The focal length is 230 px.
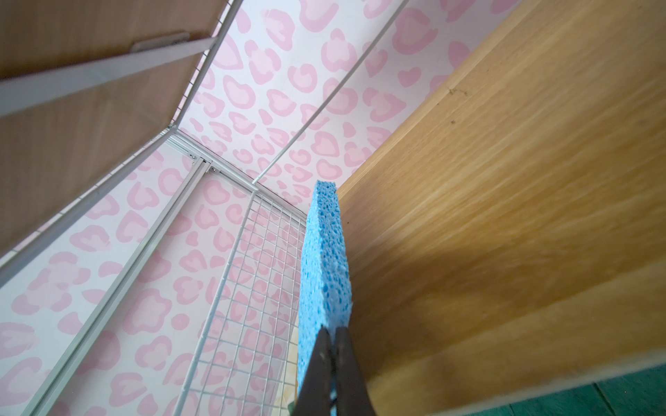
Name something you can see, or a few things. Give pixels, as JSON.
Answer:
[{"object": "blue sponge", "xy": [324, 252]}]

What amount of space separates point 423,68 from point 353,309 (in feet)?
1.28

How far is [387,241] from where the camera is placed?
158 mm

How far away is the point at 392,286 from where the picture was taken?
0.449 ft

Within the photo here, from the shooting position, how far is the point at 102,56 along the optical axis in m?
0.08

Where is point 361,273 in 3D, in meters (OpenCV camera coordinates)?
(0.021, 0.042, 0.163)

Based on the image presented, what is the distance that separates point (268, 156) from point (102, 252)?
40.9 centimetres

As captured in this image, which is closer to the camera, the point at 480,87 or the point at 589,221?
the point at 589,221

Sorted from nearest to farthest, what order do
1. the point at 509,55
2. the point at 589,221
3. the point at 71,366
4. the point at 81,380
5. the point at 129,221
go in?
the point at 589,221 → the point at 509,55 → the point at 71,366 → the point at 81,380 → the point at 129,221

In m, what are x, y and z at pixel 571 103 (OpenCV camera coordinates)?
(0.109, -0.045, 0.106)

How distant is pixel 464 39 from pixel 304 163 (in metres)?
0.41

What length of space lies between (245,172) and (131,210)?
0.29 m

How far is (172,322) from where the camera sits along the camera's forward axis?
535mm

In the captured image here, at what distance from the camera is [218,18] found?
0.17 metres

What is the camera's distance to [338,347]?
0.262 feet

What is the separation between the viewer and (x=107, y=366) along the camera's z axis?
0.45 meters

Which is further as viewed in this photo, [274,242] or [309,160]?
[274,242]

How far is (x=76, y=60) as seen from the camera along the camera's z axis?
75 mm
